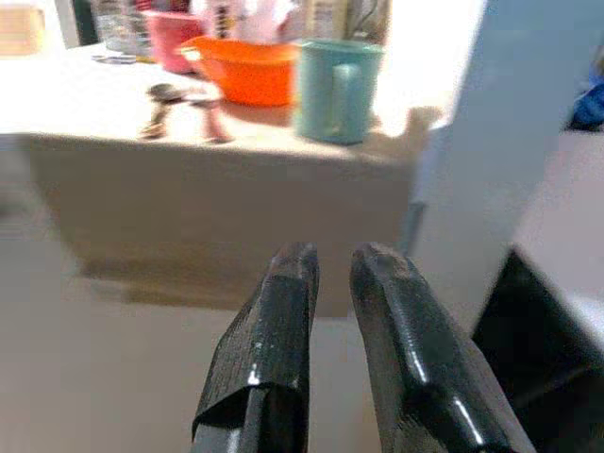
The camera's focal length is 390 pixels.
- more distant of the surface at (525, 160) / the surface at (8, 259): The surface at (8, 259)
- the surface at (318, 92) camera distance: 12.6 inches
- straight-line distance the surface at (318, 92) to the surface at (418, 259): 7.4 inches
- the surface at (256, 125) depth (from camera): 14.8 inches
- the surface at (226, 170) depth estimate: 12.6 inches
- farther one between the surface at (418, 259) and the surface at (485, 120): The surface at (418, 259)
